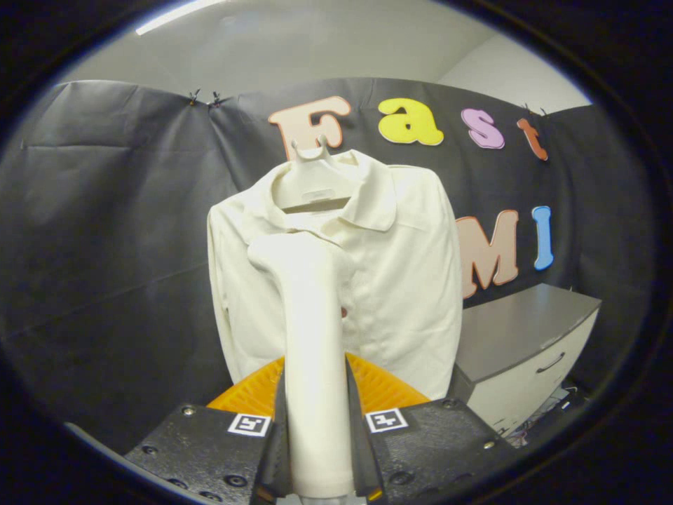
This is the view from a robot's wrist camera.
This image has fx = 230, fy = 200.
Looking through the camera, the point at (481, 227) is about 26.0 in away.
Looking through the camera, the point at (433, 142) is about 25.1 in away.
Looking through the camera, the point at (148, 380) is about 11.3 in away.
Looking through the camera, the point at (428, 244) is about 11.9 in away.
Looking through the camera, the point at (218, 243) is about 13.0 in away.
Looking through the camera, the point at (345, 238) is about 12.0 in away.
